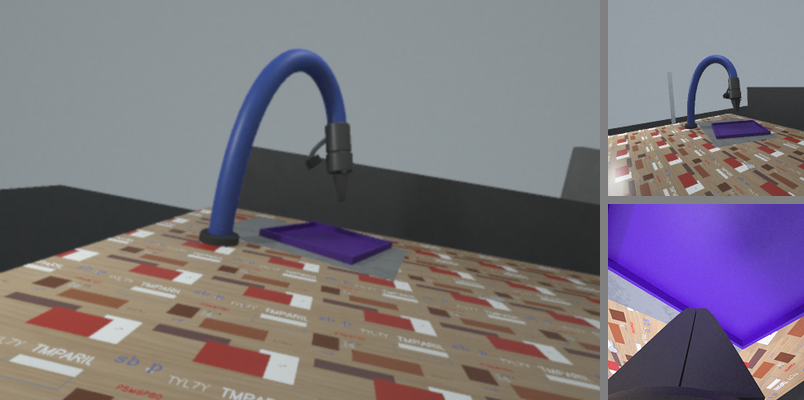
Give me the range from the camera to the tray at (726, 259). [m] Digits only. 0.207
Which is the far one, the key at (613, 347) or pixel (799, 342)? key at (613, 347)
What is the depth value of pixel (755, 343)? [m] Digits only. 0.315
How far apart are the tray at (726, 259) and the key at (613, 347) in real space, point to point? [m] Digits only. 0.410
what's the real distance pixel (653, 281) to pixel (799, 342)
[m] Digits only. 0.291
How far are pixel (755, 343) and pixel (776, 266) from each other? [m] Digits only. 0.177
